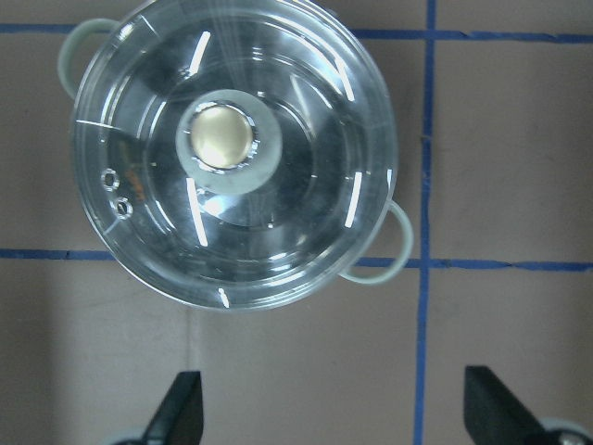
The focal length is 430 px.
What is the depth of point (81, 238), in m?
0.46
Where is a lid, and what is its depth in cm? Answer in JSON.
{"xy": [233, 132], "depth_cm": 26.0}
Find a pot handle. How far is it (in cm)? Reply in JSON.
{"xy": [95, 25], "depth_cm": 39.0}
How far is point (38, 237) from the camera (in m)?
0.46
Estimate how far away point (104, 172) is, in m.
0.33
